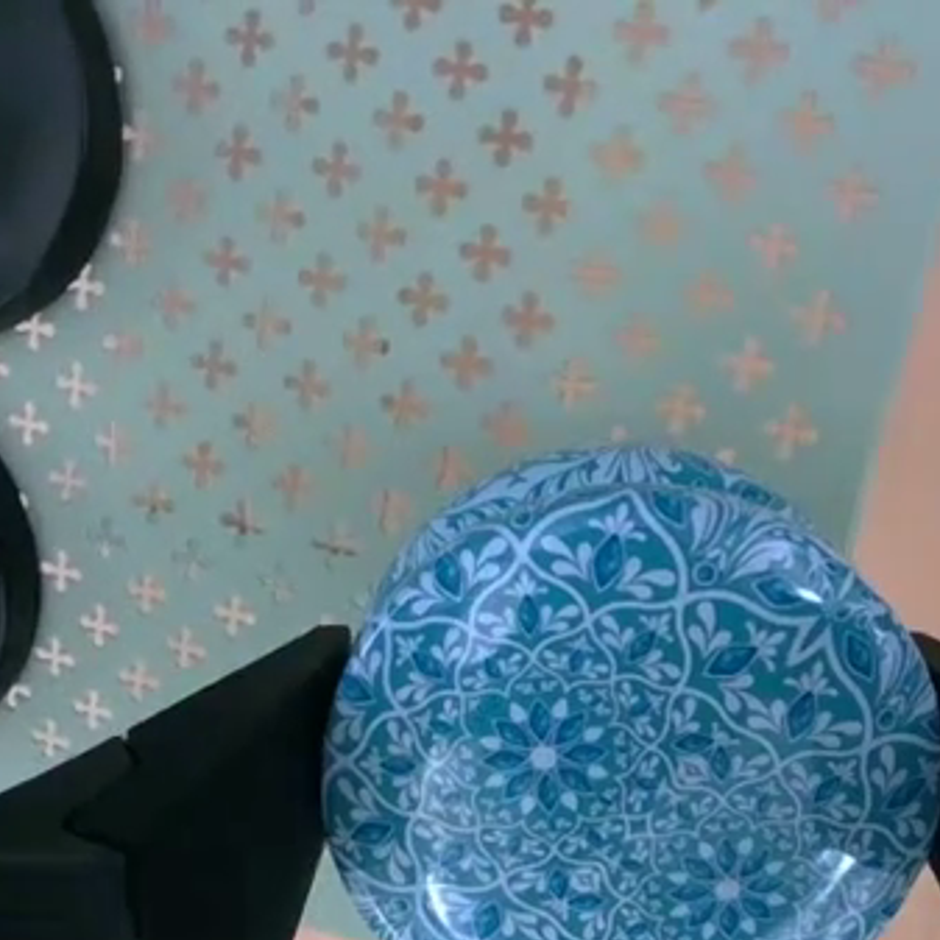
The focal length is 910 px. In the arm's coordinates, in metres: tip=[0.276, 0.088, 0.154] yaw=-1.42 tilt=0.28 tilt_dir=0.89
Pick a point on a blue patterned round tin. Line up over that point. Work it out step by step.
Blue patterned round tin: pixel (634, 726)
Spot straight below the gripper: (613, 667)
Offset right in the image ~ 0.005 m
Offset up in the image ~ 0.001 m
Image right, in the arm's axes = (cos(yaw), sin(yaw)) = (cos(-1.42), sin(-1.42)) = (0.150, -0.989)
Image up, in the arm's axes = (-sin(yaw), cos(yaw)) = (0.989, 0.150)
Move = offset right * image right + offset up * image up = 0.005 * (0.150, -0.989) + 0.001 * (0.989, 0.150) = (0.002, -0.005) m
New position = tip + move = (0.276, 0.088) + (0.002, -0.005) = (0.278, 0.083) m
Distance to move = sqrt(0.002**2 + (-0.005)**2) = 0.005 m
Already lined up (within 0.02 m)? 0.005 < 0.02, so yes
